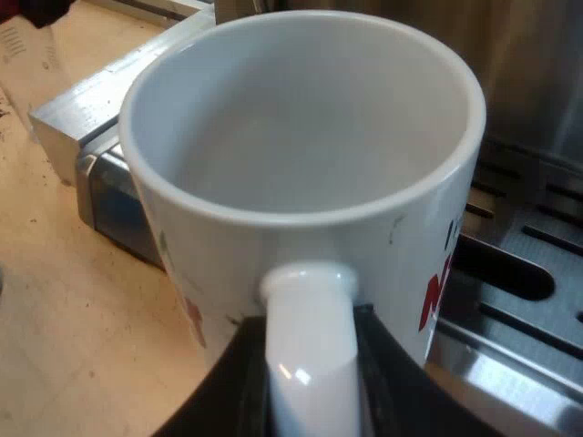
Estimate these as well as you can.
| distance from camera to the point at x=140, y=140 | 0.131 m |
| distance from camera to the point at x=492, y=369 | 0.205 m |
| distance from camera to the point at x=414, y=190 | 0.109 m |
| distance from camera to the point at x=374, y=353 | 0.089 m |
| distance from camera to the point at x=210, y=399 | 0.077 m |
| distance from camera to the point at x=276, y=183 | 0.185 m |
